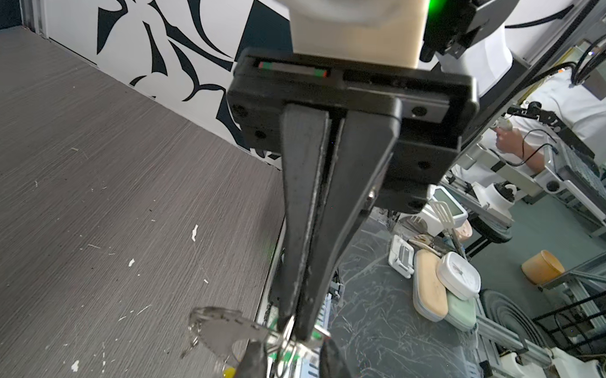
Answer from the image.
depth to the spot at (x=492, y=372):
618 millimetres
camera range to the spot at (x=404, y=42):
104 millimetres
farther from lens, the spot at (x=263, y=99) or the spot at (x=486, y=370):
the spot at (x=486, y=370)
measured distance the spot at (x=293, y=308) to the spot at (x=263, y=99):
76 millimetres
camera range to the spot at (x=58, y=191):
440 millimetres
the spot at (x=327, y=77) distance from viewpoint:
117 millimetres
